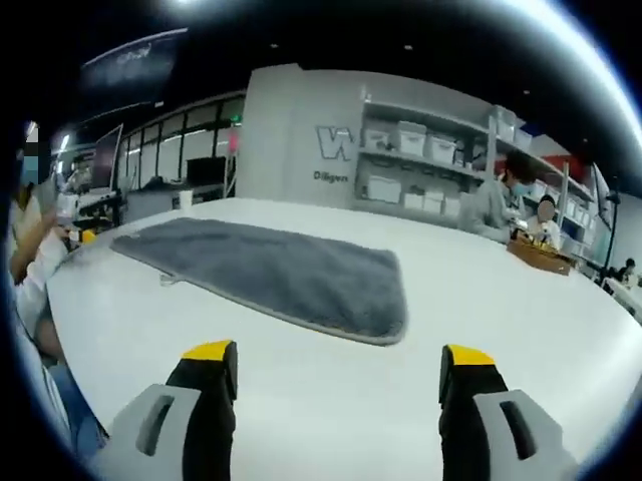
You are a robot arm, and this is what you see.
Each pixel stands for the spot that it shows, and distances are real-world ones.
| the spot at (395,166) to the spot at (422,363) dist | 2.71 metres |
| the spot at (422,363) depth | 0.20 metres |
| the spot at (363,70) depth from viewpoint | 2.11 metres |
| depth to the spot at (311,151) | 2.61 metres |
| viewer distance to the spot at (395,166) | 2.52 metres |
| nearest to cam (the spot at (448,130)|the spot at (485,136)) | The spot at (485,136) |
